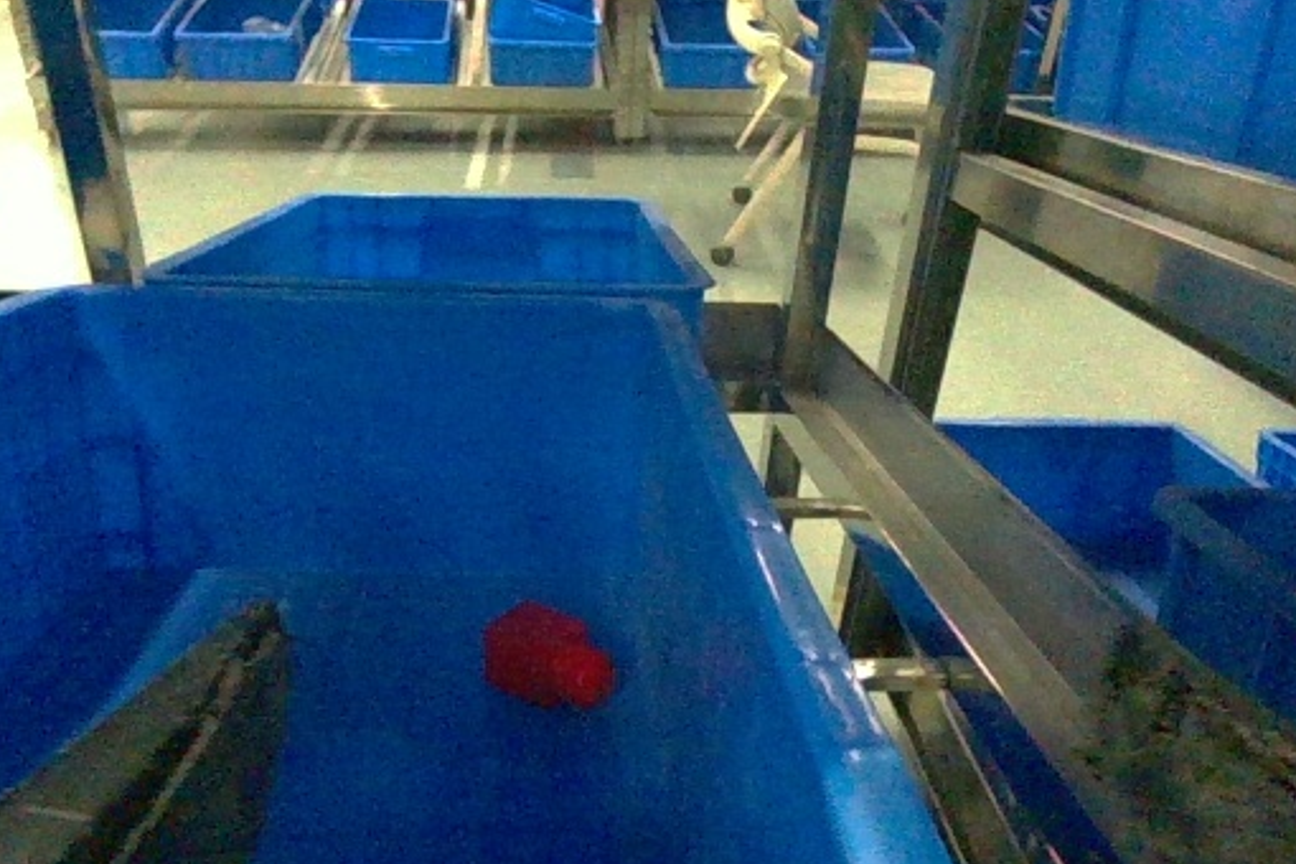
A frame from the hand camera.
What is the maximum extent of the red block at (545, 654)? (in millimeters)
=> around 65mm
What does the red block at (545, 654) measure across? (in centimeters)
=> Maybe 4.5cm.
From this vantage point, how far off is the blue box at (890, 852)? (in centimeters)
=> 16.3cm.
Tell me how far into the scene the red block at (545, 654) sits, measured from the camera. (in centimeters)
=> Looks like 46.2cm.
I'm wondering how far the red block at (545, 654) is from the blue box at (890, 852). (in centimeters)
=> They're about 31.0cm apart.
